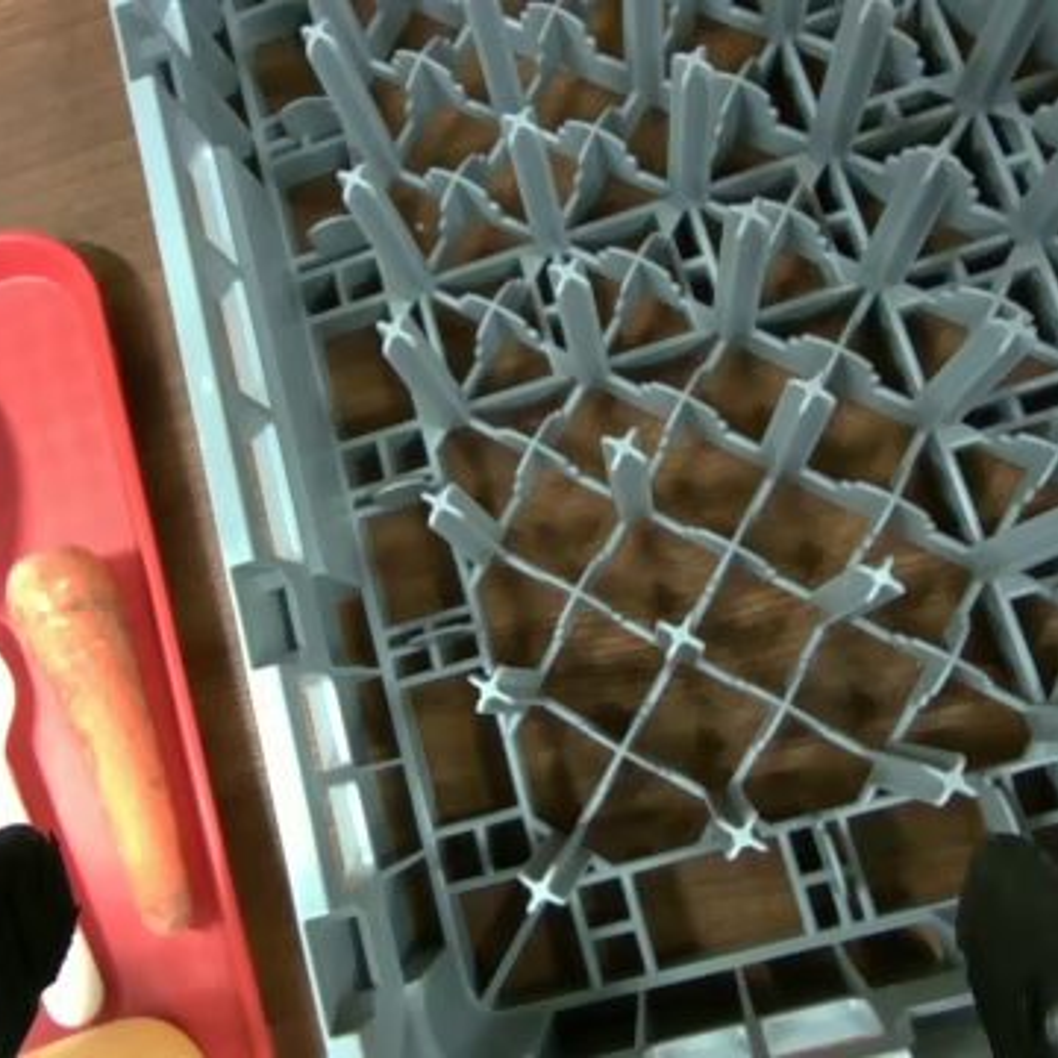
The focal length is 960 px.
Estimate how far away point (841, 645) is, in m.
0.320
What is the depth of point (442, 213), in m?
0.368
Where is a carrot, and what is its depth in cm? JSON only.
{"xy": [63, 592], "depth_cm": 33.9}
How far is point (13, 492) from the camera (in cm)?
38.8
